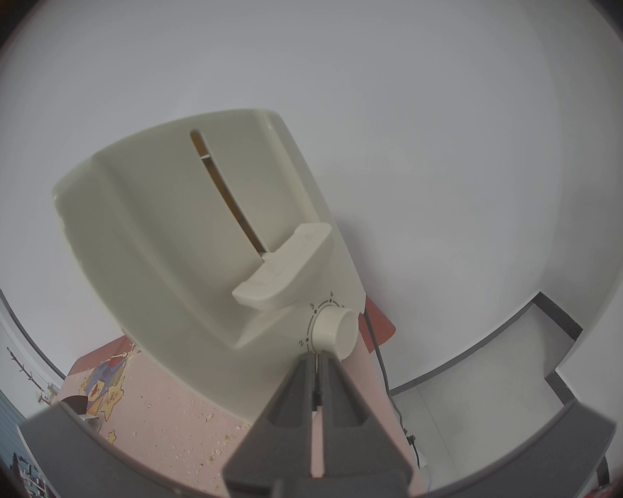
Could you work out the distance between the lever @ <283, 275> and the dial @ <335, 330>? Answer in a sentence. It's about 4.1 cm.
How far back from the lens is the lever @ <283, 275>? Answer in a sentence. It's about 6.6 cm away.
Point <298, 281> nearer to the lens than point <279, 208>? yes
Which one is closer to the lens, point <346, 203> or the dial @ <335, 330>, in this image? Answer in a sentence. The closer one is the dial @ <335, 330>.
